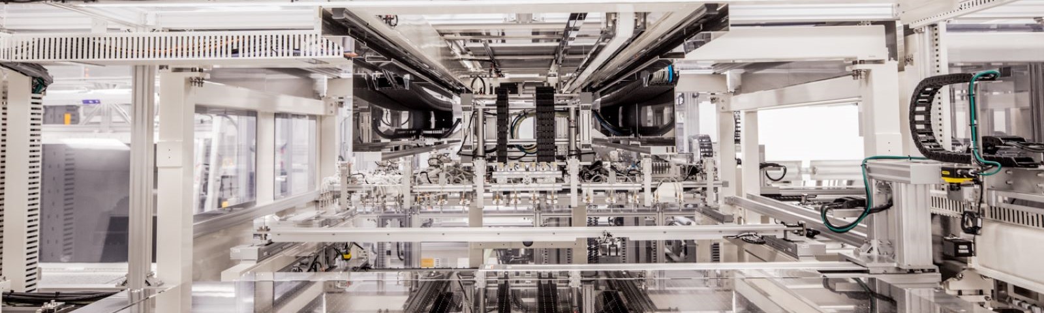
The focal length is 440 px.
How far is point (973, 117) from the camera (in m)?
1.497
